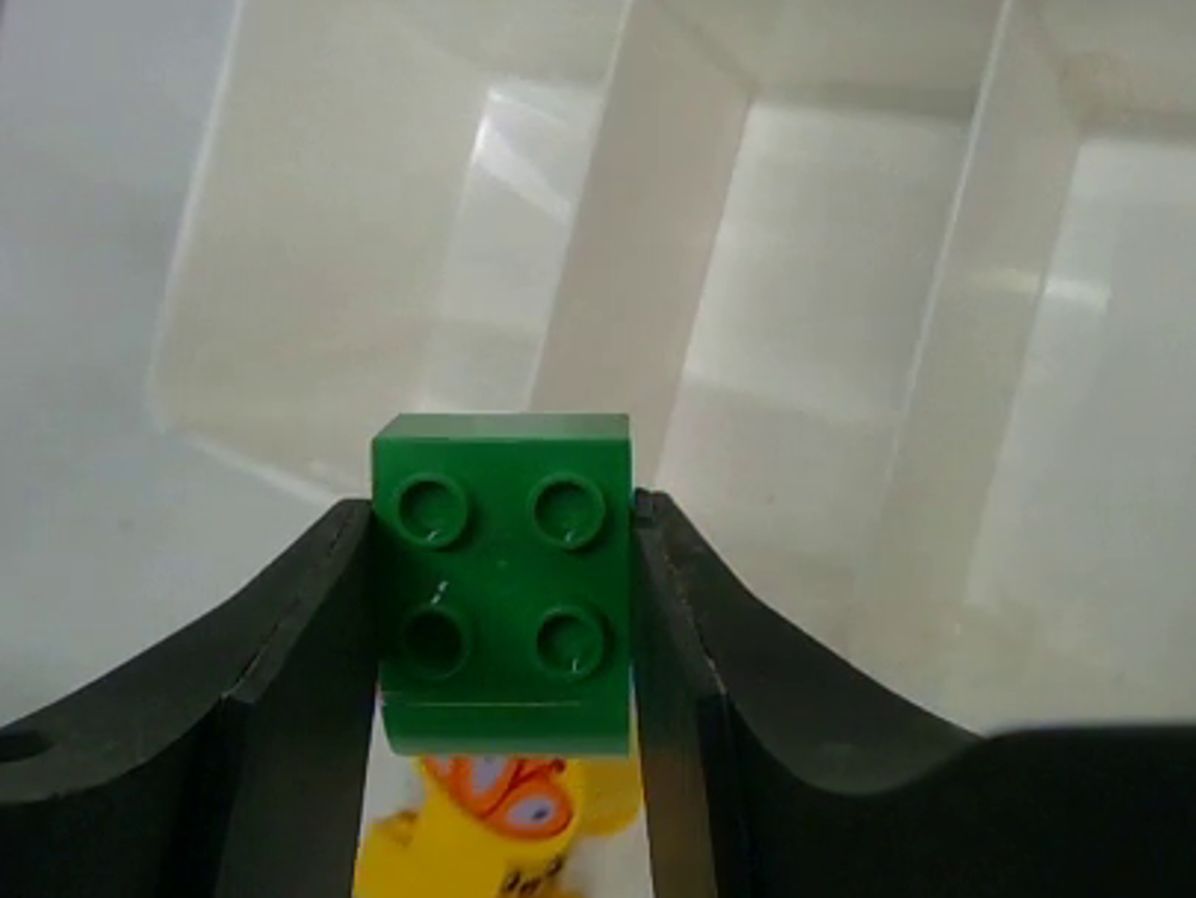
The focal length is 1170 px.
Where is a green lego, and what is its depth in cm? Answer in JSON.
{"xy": [500, 509], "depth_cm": 14.1}
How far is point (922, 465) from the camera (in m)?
0.22
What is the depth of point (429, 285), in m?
0.37
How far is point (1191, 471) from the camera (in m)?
0.24
